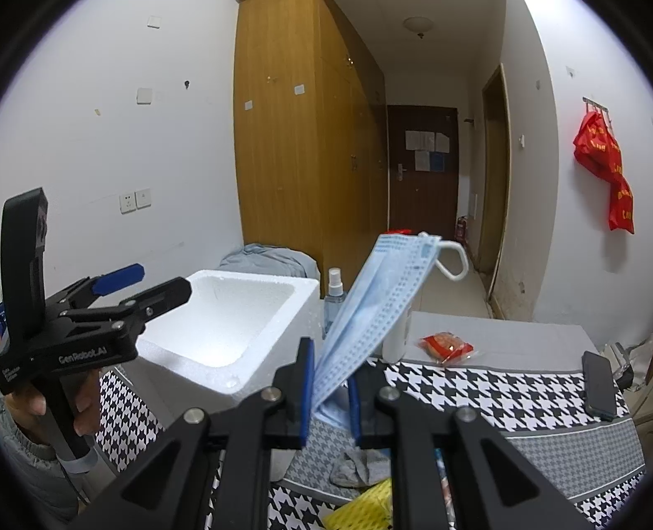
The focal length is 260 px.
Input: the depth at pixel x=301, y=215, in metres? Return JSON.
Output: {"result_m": 1.489}
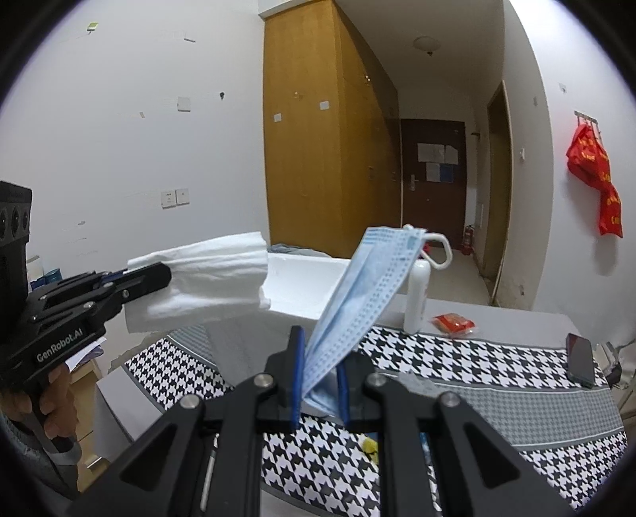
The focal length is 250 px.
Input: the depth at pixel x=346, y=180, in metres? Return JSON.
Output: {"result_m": 1.516}
